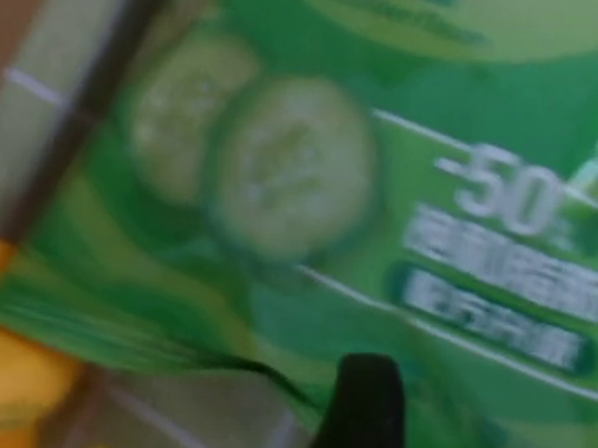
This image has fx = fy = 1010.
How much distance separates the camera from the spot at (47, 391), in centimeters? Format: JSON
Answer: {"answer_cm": 20.6}
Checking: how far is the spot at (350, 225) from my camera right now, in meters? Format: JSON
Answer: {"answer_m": 0.173}
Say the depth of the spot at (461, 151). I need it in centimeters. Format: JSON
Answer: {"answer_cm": 16.6}
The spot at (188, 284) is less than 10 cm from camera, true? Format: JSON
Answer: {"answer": false}
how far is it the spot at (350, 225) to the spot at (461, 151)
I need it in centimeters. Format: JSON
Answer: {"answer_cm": 2.3}
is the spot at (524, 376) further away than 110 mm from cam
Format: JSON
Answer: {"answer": true}
